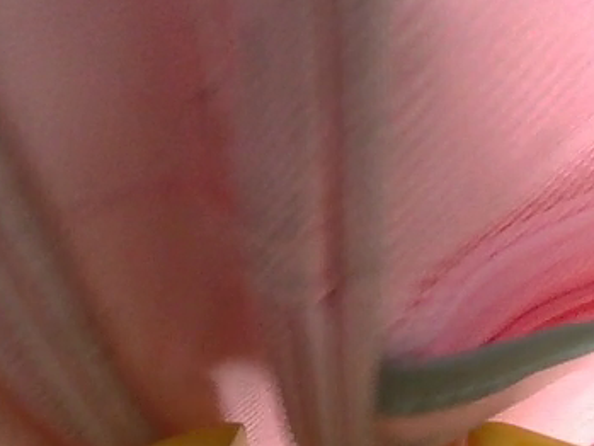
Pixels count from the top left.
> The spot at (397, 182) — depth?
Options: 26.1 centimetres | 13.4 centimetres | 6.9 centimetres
6.9 centimetres
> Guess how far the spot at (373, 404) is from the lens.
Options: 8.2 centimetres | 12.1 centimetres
8.2 centimetres
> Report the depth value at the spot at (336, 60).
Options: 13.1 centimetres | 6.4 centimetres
6.4 centimetres
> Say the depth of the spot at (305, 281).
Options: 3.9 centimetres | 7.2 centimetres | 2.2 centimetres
7.2 centimetres
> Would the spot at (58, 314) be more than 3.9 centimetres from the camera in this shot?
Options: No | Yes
Yes
